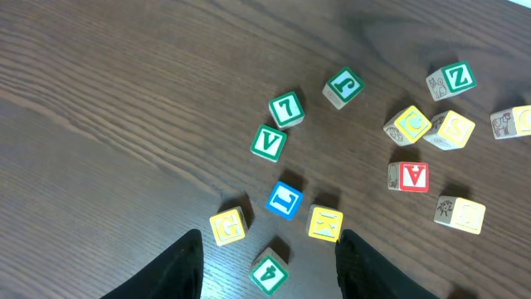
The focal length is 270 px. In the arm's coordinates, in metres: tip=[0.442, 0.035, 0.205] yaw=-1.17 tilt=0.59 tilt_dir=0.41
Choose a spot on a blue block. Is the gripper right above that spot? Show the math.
Blue block: pixel (286, 198)
Where the gripper would land: (267, 206)
Error right in the picture: about 0.019 m
Error up in the picture: about 0.009 m
Picture right, in the arm's axes = (cos(yaw), sin(yaw)) = (cos(-1.17), sin(-1.17)) = (0.390, -0.921)
Picture up, in the arm's axes = (-sin(yaw), cos(yaw)) = (0.921, 0.390)
Move = error right * picture right + error up * picture up = 0.019 * (0.390, -0.921) + 0.009 * (0.921, 0.390) = (0.016, -0.014) m
Goal = tip + move = (0.442, 0.035) + (0.016, -0.014) = (0.458, 0.021) m
Length of the move = sqrt(0.016^2 + (-0.014)^2) = 0.021 m
Lined up (within 0.02 m)? 0.021 >= 0.02, so no
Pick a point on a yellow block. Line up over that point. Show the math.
Yellow block: pixel (227, 223)
Where the gripper would land: (267, 206)
Error right in the picture: about -0.040 m
Error up in the picture: about -0.017 m
Picture right, in the arm's axes = (cos(yaw), sin(yaw)) = (cos(-1.17), sin(-1.17)) = (0.390, -0.921)
Picture up, in the arm's axes = (-sin(yaw), cos(yaw)) = (0.921, 0.390)
Move = error right * picture right + error up * picture up = -0.040 * (0.390, -0.921) + (-0.017) * (0.921, 0.390) = (-0.031, 0.030) m
Goal = tip + move = (0.442, 0.035) + (-0.031, 0.030) = (0.411, 0.065) m
Length of the move = sqrt((-0.031)^2 + 0.030^2) = 0.043 m
Already lined up (within 0.02 m)? 0.043 >= 0.02, so no
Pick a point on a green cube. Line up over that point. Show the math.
Green cube: pixel (286, 110)
Where the gripper would land: (267, 206)
Error right in the picture: about 0.019 m
Error up in the picture: about 0.098 m
Picture right, in the arm's axes = (cos(yaw), sin(yaw)) = (cos(-1.17), sin(-1.17)) = (0.390, -0.921)
Picture up, in the arm's axes = (-sin(yaw), cos(yaw)) = (0.921, 0.390)
Move = error right * picture right + error up * picture up = 0.019 * (0.390, -0.921) + 0.098 * (0.921, 0.390) = (0.098, 0.021) m
Goal = tip + move = (0.442, 0.035) + (0.098, 0.021) = (0.540, 0.056) m
Length of the move = sqrt(0.098^2 + 0.021^2) = 0.100 m
Already lined up (within 0.02 m)? 0.100 >= 0.02, so no
